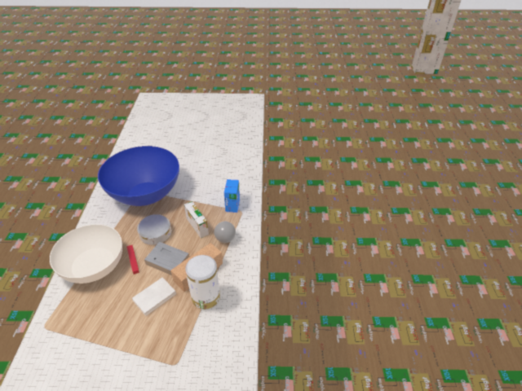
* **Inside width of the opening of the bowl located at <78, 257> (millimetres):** 162
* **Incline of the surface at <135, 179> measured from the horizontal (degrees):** 41
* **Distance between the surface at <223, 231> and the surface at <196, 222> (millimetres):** 80
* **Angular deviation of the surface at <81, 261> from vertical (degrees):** 90
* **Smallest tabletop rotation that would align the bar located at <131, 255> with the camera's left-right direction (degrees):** 67
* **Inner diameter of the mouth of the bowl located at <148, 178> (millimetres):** 219
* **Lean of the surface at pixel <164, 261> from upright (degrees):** 89
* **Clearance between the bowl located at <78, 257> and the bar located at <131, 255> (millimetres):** 21
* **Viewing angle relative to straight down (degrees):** 47
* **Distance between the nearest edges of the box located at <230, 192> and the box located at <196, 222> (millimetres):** 79
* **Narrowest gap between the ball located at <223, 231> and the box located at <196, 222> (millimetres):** 20
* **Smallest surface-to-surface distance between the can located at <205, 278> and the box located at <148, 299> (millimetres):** 39
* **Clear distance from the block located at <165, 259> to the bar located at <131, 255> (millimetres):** 19
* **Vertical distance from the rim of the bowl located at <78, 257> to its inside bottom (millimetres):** 56
